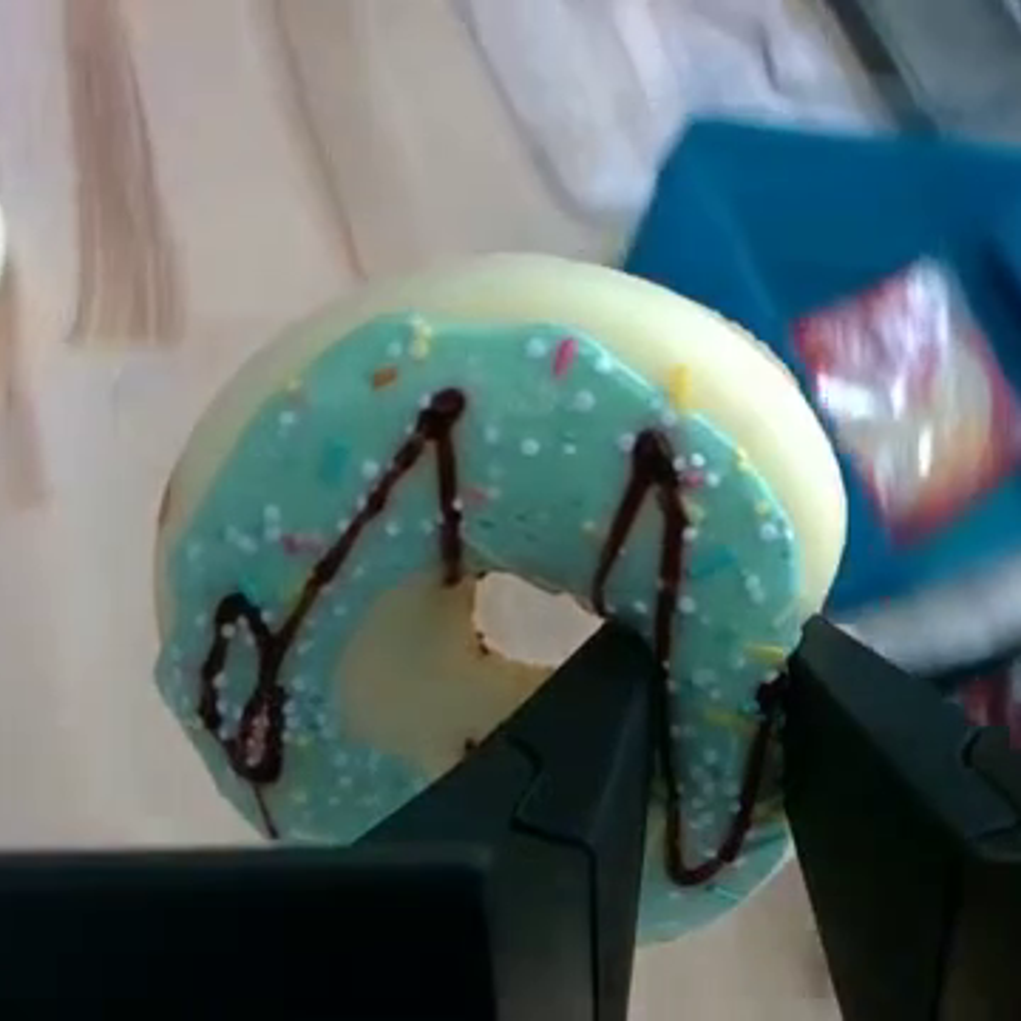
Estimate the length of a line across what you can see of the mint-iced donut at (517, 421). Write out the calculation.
Actual size ≈ 6.5 cm
Edge pixels: (162, 520), (799, 633)
Size in pixels = √((799 − 162)² + (633 − 520)²) = 647 px
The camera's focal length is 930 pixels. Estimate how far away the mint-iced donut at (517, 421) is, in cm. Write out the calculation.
Distance = focal length × actual size / size in pixels = 930 × 6.5 / 647 = 9.3 cm
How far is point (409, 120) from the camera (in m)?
0.35
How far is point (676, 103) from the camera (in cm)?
44.5
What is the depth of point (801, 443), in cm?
9.1
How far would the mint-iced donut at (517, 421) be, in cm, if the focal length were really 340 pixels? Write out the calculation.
Distance = focal length × actual size / size in pixels = 340 × 6.5 / 647 = 3.4 cm
